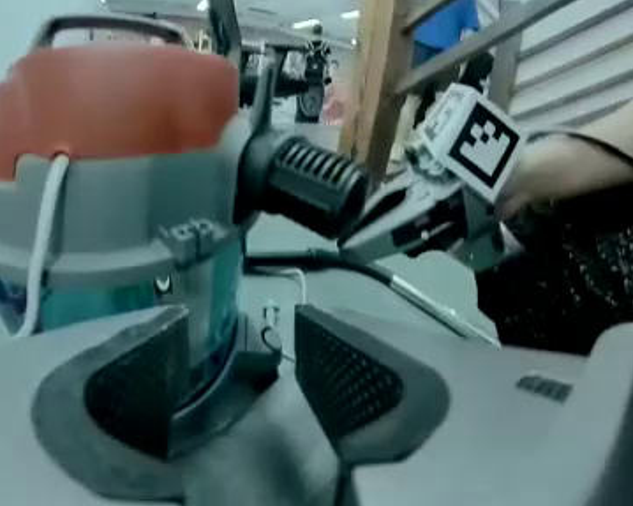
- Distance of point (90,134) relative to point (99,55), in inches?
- roughly 1.8 in
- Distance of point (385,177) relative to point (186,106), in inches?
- roughly 38.9 in
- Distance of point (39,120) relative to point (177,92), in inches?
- roughly 3.3 in
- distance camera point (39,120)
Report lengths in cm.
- roughly 8.1 cm
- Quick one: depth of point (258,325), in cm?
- roughly 42.6 cm
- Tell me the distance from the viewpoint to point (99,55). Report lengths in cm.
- roughly 8.4 cm
